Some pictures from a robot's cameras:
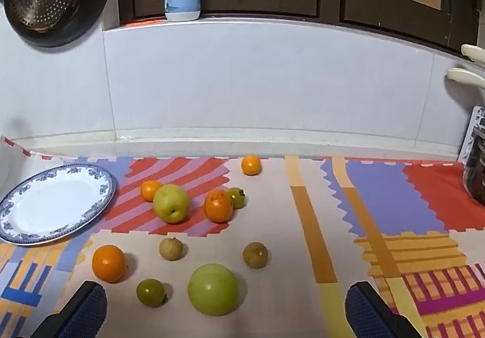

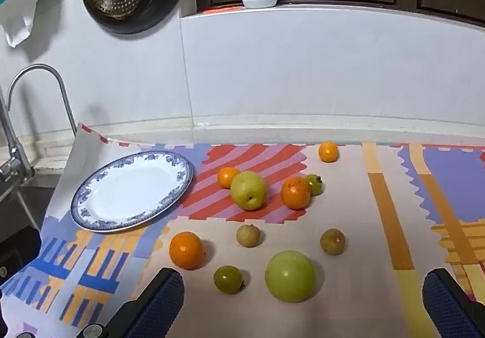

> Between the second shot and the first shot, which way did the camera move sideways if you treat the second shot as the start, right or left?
right
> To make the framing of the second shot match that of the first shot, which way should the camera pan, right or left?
right
